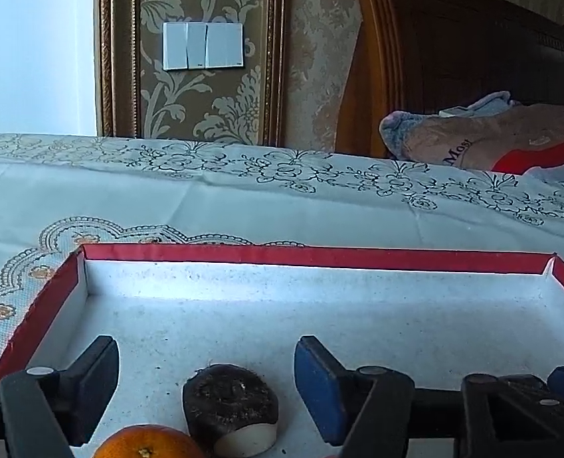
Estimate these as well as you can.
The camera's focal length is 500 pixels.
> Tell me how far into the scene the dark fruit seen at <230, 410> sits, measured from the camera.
7.4 in.
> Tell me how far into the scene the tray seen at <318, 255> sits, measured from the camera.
11.6 in.
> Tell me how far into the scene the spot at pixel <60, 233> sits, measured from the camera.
13.9 in.
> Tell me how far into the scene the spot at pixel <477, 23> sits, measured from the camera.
56.8 in.
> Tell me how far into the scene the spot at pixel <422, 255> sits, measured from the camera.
12.0 in.
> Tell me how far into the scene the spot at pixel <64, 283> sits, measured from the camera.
9.7 in.
